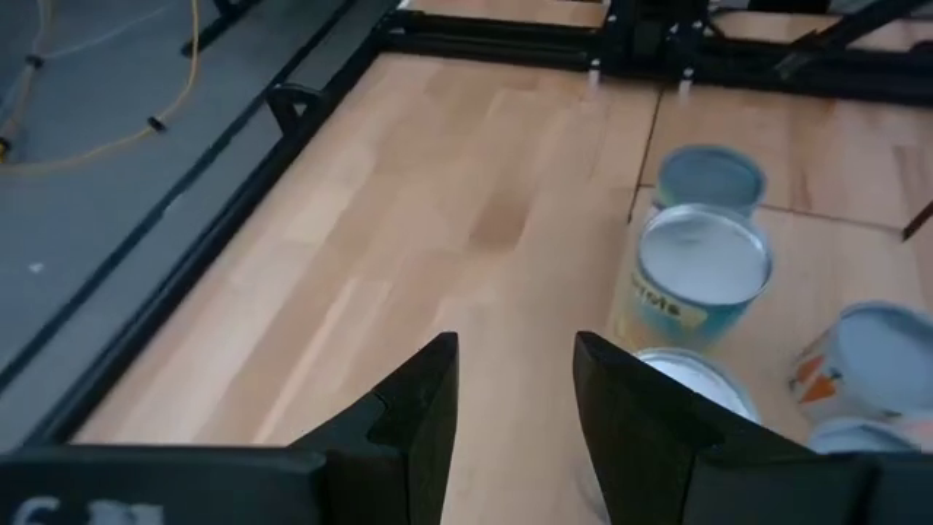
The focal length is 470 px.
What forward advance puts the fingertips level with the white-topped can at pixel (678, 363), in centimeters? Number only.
9.6
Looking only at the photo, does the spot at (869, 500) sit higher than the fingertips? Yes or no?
no
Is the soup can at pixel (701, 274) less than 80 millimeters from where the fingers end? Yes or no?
no
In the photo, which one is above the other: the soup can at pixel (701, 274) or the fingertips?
the soup can at pixel (701, 274)
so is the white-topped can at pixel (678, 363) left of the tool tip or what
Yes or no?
no
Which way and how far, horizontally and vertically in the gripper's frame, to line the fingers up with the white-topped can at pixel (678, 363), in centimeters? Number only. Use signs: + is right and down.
8.7, 6.2
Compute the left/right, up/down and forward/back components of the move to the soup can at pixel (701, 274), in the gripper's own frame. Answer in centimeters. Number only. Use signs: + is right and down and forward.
11.2, 3.4, 13.8
